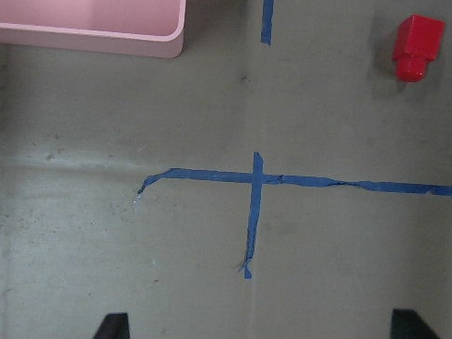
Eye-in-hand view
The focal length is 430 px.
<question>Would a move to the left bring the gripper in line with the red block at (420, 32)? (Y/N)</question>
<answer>N.</answer>
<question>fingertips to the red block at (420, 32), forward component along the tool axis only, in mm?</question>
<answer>257 mm forward.</answer>
